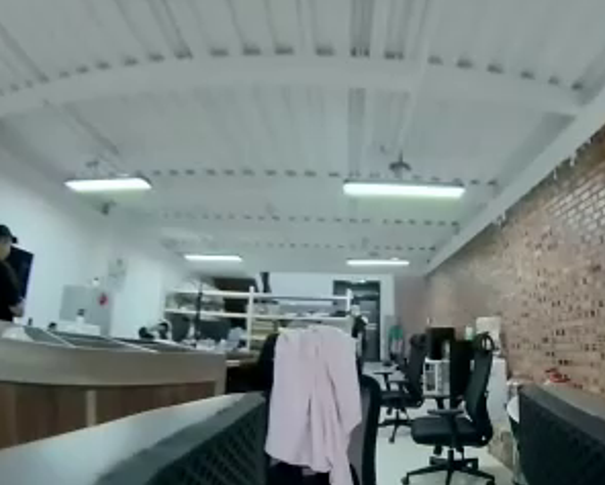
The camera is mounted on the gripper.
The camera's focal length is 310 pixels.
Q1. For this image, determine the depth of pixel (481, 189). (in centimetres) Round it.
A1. Roughly 329 cm.

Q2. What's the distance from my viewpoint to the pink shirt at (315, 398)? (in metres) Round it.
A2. The pink shirt at (315, 398) sits about 0.92 m away.

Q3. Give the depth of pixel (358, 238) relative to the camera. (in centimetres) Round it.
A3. Around 492 cm.

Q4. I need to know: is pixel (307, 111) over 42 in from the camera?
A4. Yes

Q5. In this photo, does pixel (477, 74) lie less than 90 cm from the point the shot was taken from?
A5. No

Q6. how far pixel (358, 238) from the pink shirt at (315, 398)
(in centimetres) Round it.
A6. Around 413 cm.

